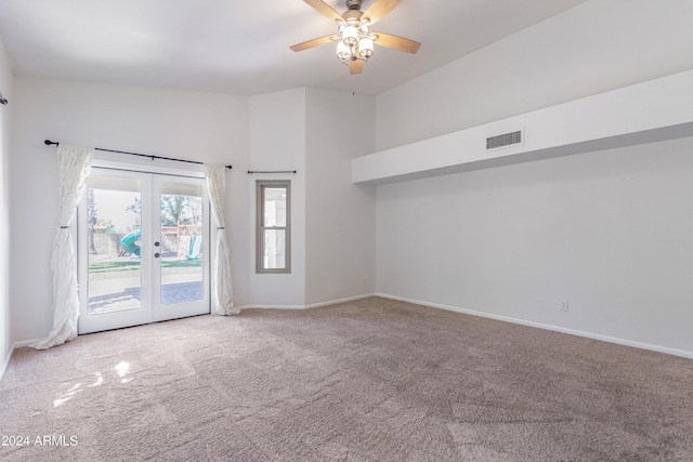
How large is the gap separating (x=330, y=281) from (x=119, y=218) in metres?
3.18

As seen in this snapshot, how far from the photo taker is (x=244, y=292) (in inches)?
215

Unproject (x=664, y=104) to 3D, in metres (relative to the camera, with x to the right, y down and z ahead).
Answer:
(2.80, -1.12, 3.00)

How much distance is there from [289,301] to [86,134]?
3.52 meters

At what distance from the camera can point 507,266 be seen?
466 cm

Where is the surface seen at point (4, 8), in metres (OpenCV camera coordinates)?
(-2.96, -1.93, 2.95)

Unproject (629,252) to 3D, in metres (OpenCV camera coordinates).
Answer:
(3.06, 0.23, 3.67)

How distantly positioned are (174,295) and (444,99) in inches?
197

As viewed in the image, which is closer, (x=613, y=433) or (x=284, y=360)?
(x=613, y=433)

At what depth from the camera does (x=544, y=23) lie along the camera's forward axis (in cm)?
414

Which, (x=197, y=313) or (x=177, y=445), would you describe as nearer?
(x=177, y=445)

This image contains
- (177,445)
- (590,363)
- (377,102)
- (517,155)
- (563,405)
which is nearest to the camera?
(177,445)

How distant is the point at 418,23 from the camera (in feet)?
12.5

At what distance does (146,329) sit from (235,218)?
196 cm

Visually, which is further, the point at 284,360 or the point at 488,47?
the point at 488,47

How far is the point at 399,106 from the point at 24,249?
18.4ft

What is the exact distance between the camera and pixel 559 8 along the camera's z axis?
385 cm

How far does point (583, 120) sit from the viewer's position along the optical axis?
346 centimetres

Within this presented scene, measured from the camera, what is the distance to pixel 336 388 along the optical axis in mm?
2719

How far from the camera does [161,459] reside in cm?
189

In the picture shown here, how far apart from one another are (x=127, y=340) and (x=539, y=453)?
4.20 m

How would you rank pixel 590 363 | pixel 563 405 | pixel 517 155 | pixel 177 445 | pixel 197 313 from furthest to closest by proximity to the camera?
pixel 197 313 → pixel 517 155 → pixel 590 363 → pixel 563 405 → pixel 177 445

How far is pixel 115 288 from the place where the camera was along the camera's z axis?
4.40m
